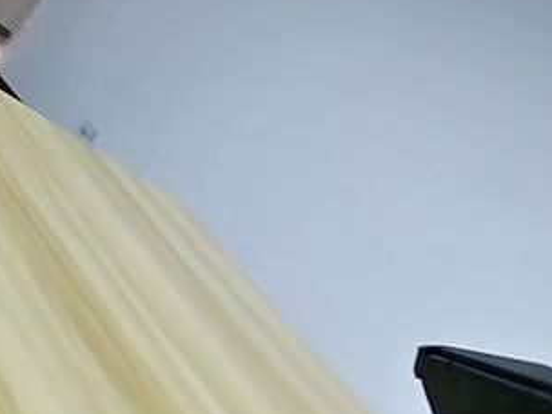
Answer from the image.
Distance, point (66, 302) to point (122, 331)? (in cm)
5.9 cm.
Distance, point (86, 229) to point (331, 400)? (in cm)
43.8 cm.
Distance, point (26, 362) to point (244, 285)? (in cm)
69.2 cm.
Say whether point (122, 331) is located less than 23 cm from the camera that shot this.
No.
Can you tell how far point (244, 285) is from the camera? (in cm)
99.2 cm.
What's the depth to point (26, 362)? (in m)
0.308 m.
